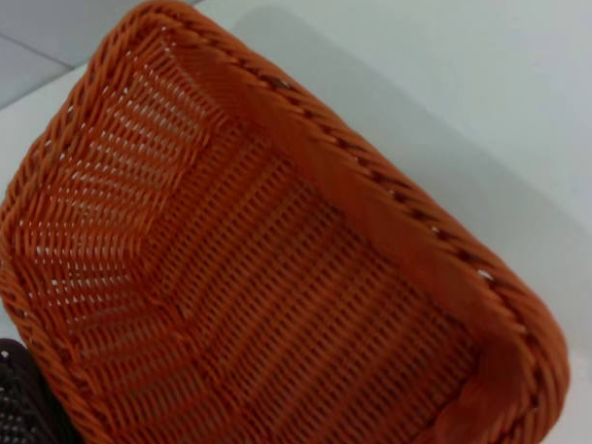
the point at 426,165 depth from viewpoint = 34.1 centimetres.
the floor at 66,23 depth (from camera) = 41.5 centimetres.
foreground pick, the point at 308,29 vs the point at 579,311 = The point at 579,311.
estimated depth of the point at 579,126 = 31.6 centimetres.
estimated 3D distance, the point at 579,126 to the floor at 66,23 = 33.7 centimetres.
